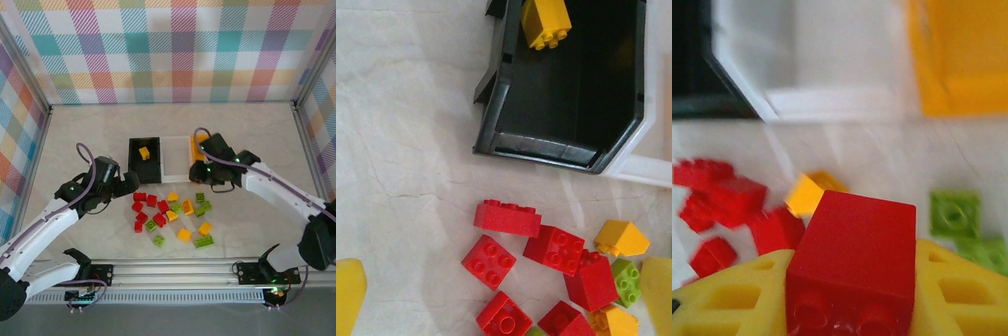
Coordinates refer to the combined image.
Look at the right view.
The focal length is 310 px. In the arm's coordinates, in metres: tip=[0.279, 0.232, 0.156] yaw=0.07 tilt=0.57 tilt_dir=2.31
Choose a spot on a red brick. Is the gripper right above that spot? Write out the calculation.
Red brick: at (854, 260)
Where the gripper would land: (847, 263)
Gap right in the picture: about 0.009 m
Gap up in the picture: about 0.008 m
Picture right, in the arm's axes = (cos(yaw), sin(yaw)) = (cos(0.07), sin(0.07)) = (0.998, 0.070)
Picture up, in the arm's axes = (-sin(yaw), cos(yaw)) = (-0.070, 0.998)
Move = gap right * picture right + gap up * picture up = 0.009 * (0.998, 0.070) + 0.008 * (-0.070, 0.998) = (0.008, 0.009) m
Target = tip + move = (0.279, 0.232) + (0.008, 0.009) = (0.287, 0.241) m
Length of the move = sqrt(0.008^2 + 0.009^2) = 0.012 m
Lined up (within 0.02 m)? 0.012 < 0.02, so yes
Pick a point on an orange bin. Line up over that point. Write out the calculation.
Orange bin: at (1005, 33)
Where the gripper would land: (847, 263)
Gap right in the picture: about 0.055 m
Gap up in the picture: about 0.103 m
Picture right, in the arm's axes = (cos(yaw), sin(yaw)) = (cos(0.07), sin(0.07)) = (0.998, 0.070)
Picture up, in the arm's axes = (-sin(yaw), cos(yaw)) = (-0.070, 0.998)
Move = gap right * picture right + gap up * picture up = 0.055 * (0.998, 0.070) + 0.103 * (-0.070, 0.998) = (0.048, 0.107) m
Target = tip + move = (0.279, 0.232) + (0.048, 0.107) = (0.327, 0.339) m
Length of the move = sqrt(0.048^2 + 0.107^2) = 0.117 m
Lined up to begin with (within 0.02 m)? 0.117 >= 0.02, so no
